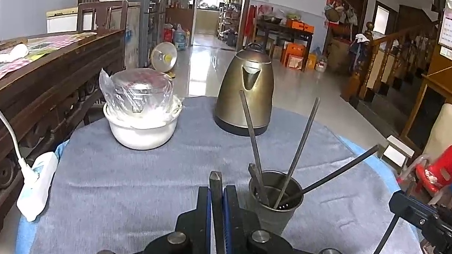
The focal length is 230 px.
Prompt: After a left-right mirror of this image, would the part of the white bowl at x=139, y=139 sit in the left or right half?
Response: right

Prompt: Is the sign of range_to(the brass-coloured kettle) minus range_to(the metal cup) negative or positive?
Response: positive

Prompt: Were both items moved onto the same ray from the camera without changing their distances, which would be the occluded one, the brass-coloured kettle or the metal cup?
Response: the brass-coloured kettle

